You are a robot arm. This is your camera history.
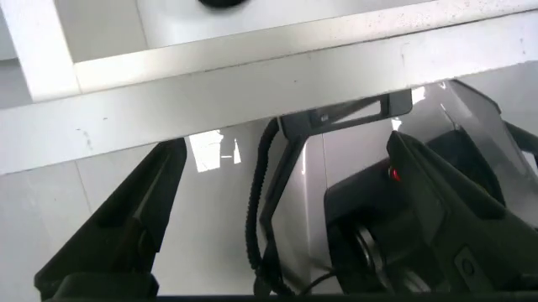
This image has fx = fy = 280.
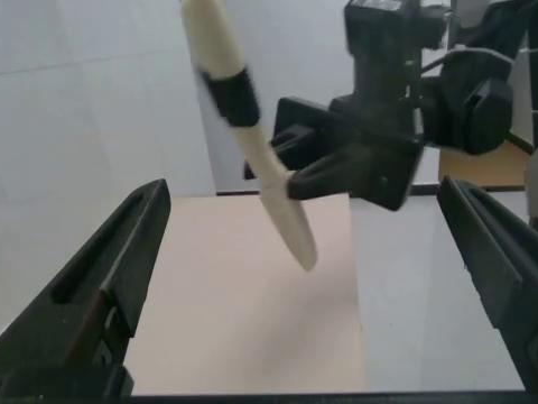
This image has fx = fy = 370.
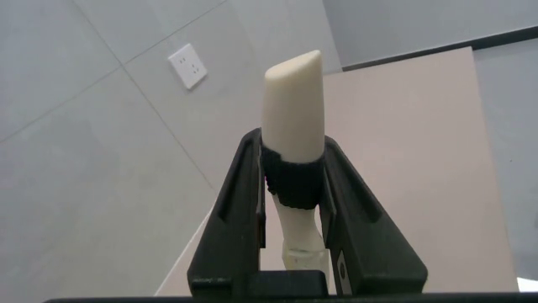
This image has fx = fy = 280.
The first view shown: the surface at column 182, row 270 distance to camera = 25 inches
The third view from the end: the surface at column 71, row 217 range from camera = 25 inches
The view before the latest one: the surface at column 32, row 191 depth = 28 inches
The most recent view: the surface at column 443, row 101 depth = 27 inches
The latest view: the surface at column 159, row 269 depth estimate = 24 inches
